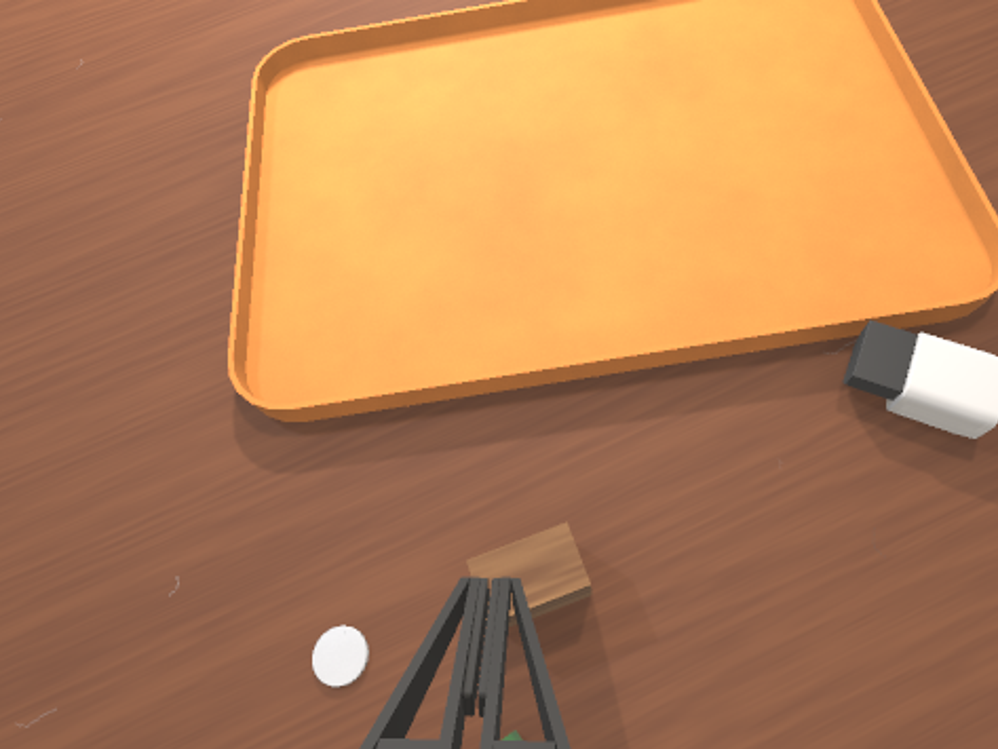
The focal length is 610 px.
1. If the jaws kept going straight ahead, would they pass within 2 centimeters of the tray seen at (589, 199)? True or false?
false
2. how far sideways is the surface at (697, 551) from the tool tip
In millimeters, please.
59 millimeters to the right, roughly.
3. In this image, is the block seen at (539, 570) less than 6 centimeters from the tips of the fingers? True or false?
false
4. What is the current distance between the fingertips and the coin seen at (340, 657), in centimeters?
The coin seen at (340, 657) is 12.5 centimeters away.
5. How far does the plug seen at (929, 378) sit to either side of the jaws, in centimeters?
13.5 centimeters to the right, roughly.
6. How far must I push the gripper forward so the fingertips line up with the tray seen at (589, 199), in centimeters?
Roughly 20.1 centimeters ahead of the tips.
